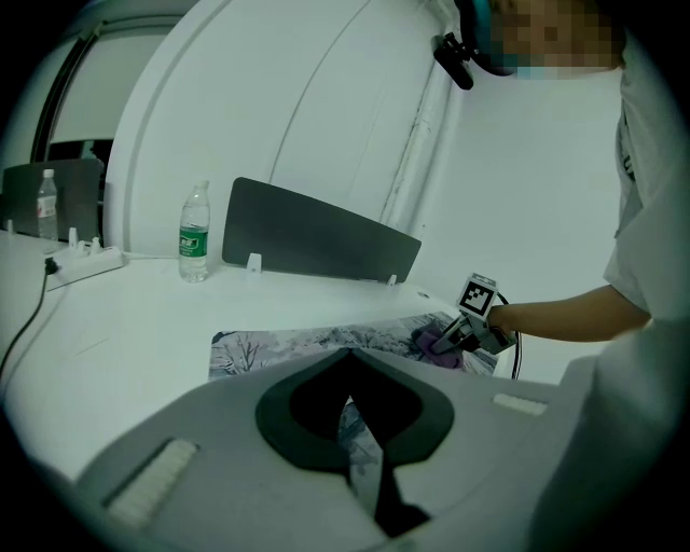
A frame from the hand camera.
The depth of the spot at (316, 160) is 508 millimetres.
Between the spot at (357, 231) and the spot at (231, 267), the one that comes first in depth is the spot at (231, 267).
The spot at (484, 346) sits 253 millimetres from the camera.
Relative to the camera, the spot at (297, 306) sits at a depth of 372 millimetres.
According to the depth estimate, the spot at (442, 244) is 886 millimetres from the camera.
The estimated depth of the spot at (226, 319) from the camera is 248 millimetres.
